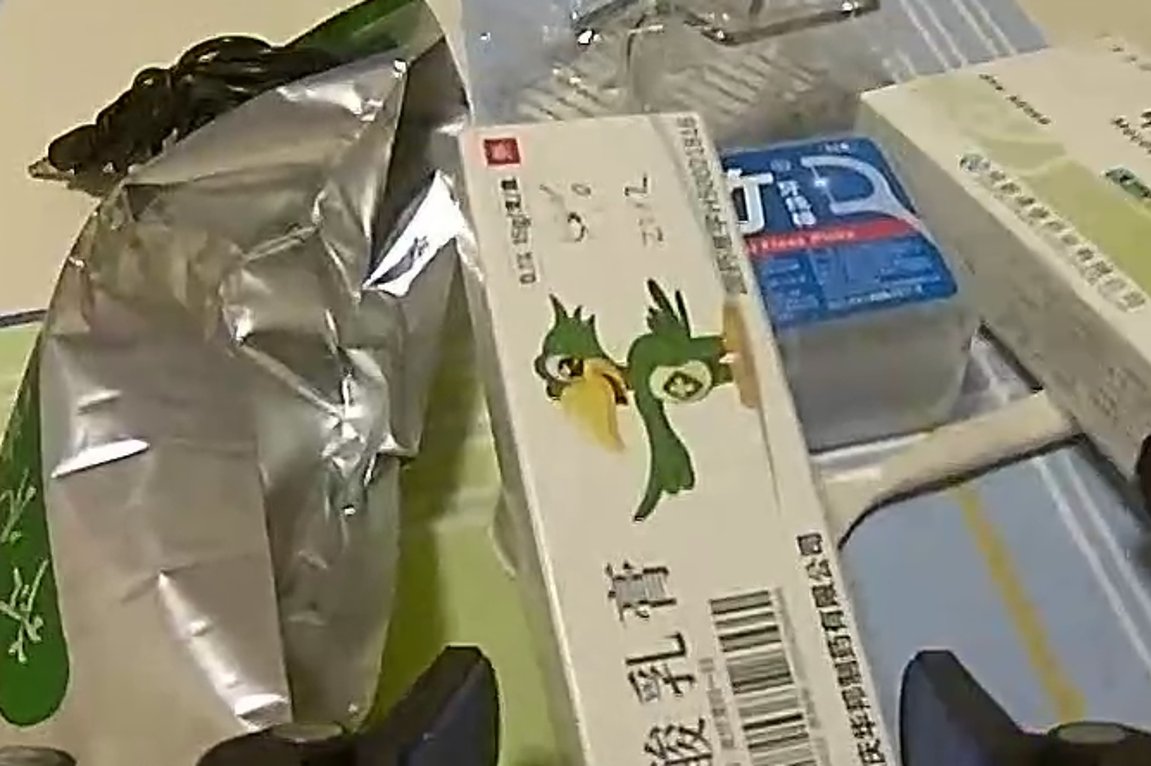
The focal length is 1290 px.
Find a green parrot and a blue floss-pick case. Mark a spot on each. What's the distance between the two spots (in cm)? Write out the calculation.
Green parrot: at (677, 376), depth ≈ 17.2 cm
Blue floss-pick case: at (853, 280), depth ≈ 21.4 cm
Gap across the image ≈ 3.2 cm
Depth gap = 21.4 - 17.2 = 4.2 cm
Distance = sqrt(gap across the image^2 + depth gap^2) = sqrt(3.2^2 + 4.2^2) = 5.3 cm
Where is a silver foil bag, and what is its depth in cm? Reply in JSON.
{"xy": [232, 366], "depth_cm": 19.4}
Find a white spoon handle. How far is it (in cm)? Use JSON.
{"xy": [956, 452], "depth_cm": 22.5}
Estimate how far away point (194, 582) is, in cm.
15.7
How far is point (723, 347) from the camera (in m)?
0.18
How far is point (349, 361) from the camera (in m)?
0.21
